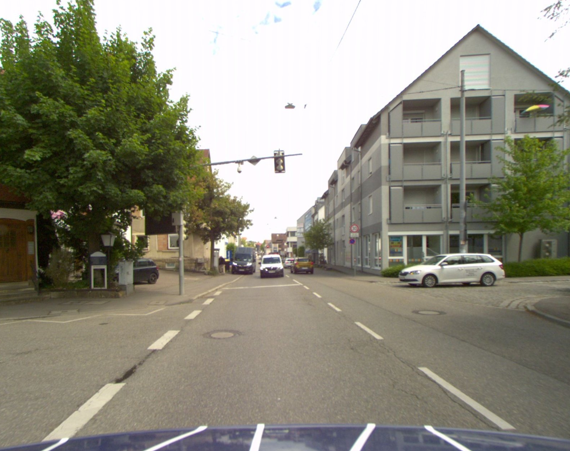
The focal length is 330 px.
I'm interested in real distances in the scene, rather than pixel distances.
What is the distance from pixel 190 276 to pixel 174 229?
1369cm

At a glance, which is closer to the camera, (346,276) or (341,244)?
(346,276)

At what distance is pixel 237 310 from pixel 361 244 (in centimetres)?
2143

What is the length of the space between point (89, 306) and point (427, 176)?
21.2 metres

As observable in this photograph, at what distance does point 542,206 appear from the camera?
62.7ft

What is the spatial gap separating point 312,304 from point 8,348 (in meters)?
8.22

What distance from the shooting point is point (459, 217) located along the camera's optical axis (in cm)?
2271

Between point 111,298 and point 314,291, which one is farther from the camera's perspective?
point 314,291

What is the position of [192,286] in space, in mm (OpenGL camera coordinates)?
(-5259, -3437, -17635)

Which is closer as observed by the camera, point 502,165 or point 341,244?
point 502,165

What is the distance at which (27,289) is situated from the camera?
11427mm

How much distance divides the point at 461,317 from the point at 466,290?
664 centimetres

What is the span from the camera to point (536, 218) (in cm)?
1941

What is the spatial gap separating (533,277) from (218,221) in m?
20.2

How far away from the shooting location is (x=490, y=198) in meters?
23.1

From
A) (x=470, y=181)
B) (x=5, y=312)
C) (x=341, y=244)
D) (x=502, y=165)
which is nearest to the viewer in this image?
(x=5, y=312)

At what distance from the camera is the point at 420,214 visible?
22.7 m

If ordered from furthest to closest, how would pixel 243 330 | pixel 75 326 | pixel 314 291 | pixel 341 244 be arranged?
pixel 341 244, pixel 314 291, pixel 75 326, pixel 243 330

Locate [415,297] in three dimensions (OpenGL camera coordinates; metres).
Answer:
(4.75, -2.69, -12.22)

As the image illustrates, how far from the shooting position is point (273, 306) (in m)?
10.8

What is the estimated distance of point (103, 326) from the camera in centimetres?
794

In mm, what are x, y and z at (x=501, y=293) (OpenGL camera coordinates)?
(8301, -2675, -13152)

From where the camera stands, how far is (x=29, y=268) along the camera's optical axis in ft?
38.7
